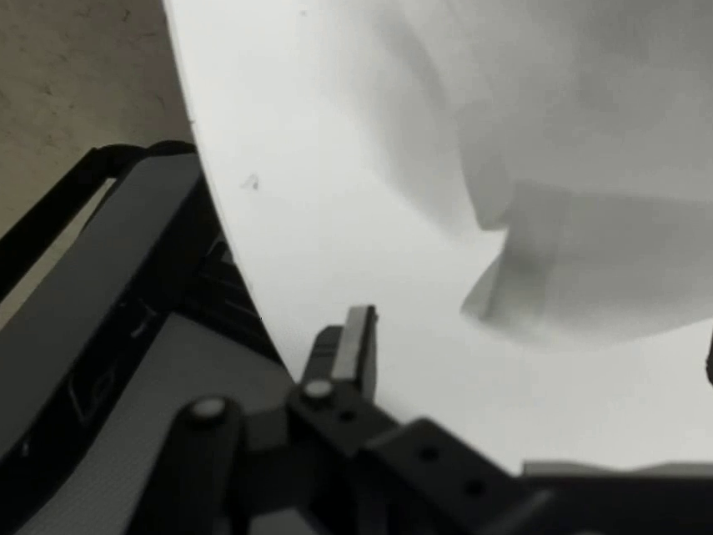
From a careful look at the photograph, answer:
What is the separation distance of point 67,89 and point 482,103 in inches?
48.36

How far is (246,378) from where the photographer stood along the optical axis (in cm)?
52.1

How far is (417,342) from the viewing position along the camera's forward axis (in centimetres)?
24.2

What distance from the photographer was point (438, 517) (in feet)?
0.272

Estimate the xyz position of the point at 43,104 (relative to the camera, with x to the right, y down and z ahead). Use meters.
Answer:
(-0.593, -0.312, 1.242)

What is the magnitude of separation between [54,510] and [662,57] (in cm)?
39.0

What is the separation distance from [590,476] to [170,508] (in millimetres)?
63

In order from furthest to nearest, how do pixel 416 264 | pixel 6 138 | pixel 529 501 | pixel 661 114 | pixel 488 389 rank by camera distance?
pixel 6 138 > pixel 488 389 > pixel 416 264 > pixel 661 114 > pixel 529 501

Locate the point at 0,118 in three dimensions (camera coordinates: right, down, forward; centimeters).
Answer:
(-69.5, -29.5, 128.7)

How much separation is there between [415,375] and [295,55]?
0.461ft

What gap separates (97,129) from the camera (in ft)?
4.123

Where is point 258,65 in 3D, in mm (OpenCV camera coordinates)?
(-27, -57, 175)

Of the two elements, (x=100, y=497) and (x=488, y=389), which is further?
(x=100, y=497)

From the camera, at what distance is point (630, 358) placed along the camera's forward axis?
223mm

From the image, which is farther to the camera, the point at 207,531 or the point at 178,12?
the point at 178,12

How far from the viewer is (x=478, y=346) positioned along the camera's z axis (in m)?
0.236

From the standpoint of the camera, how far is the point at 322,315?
24.1cm

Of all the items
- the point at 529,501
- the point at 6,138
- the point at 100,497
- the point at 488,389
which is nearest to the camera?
the point at 529,501

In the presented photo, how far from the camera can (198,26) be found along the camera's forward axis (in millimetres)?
171

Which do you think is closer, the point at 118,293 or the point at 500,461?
the point at 500,461

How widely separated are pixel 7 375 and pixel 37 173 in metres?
1.079

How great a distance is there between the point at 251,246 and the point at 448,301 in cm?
7.3

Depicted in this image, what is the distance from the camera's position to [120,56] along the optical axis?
1136 millimetres
